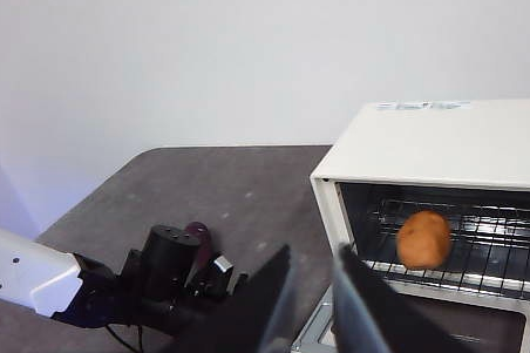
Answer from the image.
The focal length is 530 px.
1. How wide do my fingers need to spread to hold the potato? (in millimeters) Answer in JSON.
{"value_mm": 67}
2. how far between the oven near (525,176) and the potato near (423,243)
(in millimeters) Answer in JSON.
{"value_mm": 156}
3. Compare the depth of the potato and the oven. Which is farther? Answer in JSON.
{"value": "potato"}
